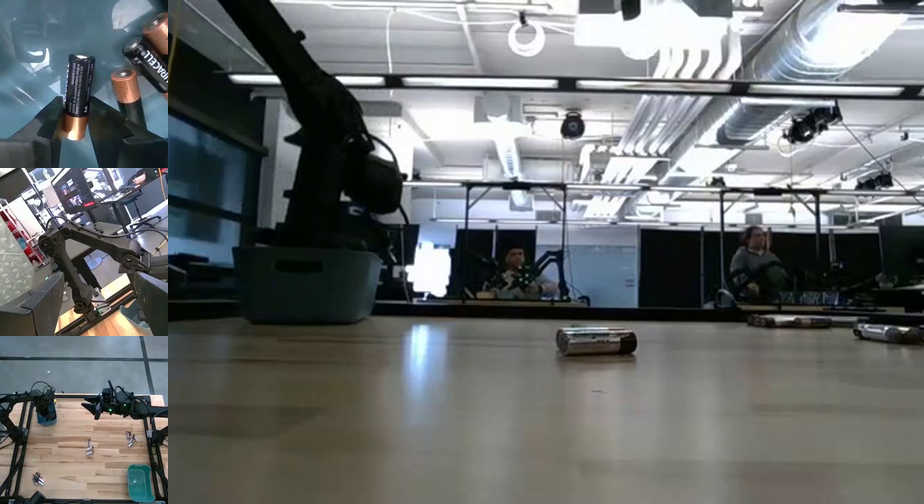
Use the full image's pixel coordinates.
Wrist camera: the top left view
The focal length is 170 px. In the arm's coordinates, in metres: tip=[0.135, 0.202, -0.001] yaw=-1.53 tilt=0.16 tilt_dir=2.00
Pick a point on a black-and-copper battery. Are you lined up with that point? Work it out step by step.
Black-and-copper battery: at (80, 84)
Going straight down, the gripper lands at: (77, 104)
Gap right in the picture ~ 0.002 m
Gap up in the picture ~ 0.021 m
Picture right, in the arm's axes = (cos(yaw), sin(yaw)) = (cos(-1.53), sin(-1.53)) = (0.041, -0.999)
Picture up, in the arm's axes = (-sin(yaw), cos(yaw)) = (0.999, 0.041)
Move = gap right * picture right + gap up * picture up = 0.002 * (0.041, -0.999) + 0.021 * (0.999, 0.041) = (0.021, -0.001) m
Goal = tip + move = (0.135, 0.202) + (0.021, -0.001) = (0.156, 0.201) m
Distance to move = sqrt(0.021**2 + (-0.001)**2) = 0.021 m
Lined up (within 0.02 m)? 0.021 >= 0.02, so no
